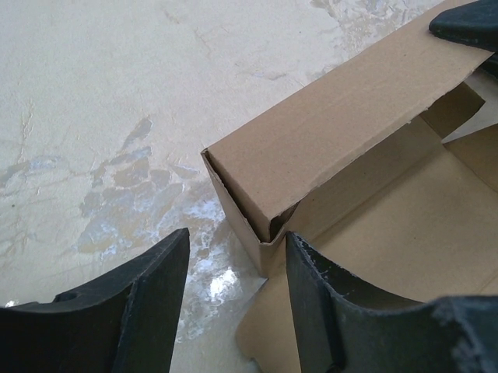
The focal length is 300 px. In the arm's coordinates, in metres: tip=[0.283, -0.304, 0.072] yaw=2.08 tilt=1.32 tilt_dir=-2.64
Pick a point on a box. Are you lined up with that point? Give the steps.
Box: pixel (352, 192)
Where the gripper would land if lowered vertically: (239, 267)
Error right in the picture ≈ 0.084 m
Error up in the picture ≈ 0.056 m
Picture right, in the arm's axes = (cos(yaw), sin(yaw)) = (cos(2.08), sin(2.08)) = (-0.487, 0.873)
Picture up, in the arm's axes = (-sin(yaw), cos(yaw)) = (-0.873, -0.487)
Move = error right × picture right + error up × picture up = 0.084 × (-0.487, 0.873) + 0.056 × (-0.873, -0.487) = (-0.090, 0.046) m
Target = tip + move = (0.283, -0.304) + (-0.090, 0.046) = (0.193, -0.258) m
Distance to move = √((-0.090)² + 0.046²) = 0.101 m
Lined up (within 0.02 m)? 0.101 ≥ 0.02, so no
